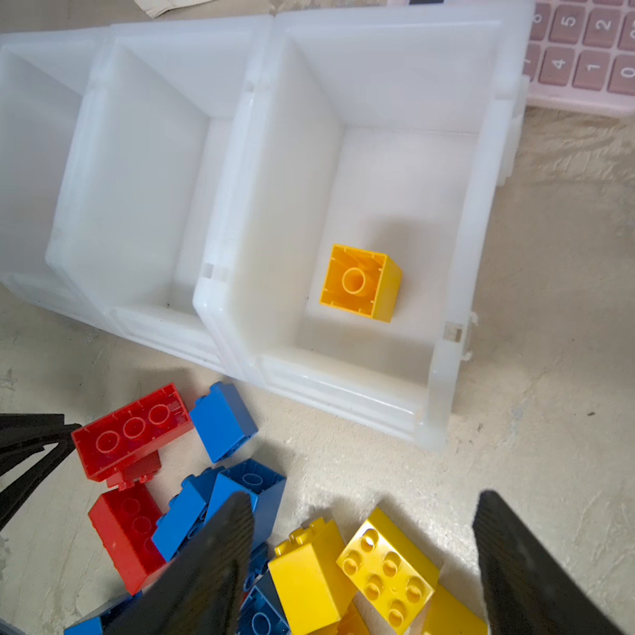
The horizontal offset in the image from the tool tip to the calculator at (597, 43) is 0.123 m right.
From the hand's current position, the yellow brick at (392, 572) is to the right.
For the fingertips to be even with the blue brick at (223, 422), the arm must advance 0.124 m.
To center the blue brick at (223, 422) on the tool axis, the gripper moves 0.093 m left and 0.083 m down.
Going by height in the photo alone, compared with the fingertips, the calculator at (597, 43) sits higher.
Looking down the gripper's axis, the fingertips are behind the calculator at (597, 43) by 0.160 m.
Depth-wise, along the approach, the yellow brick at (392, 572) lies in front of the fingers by 0.052 m.
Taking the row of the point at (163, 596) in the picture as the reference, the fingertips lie above it.
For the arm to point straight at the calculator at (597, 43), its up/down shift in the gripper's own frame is 0.121 m up.
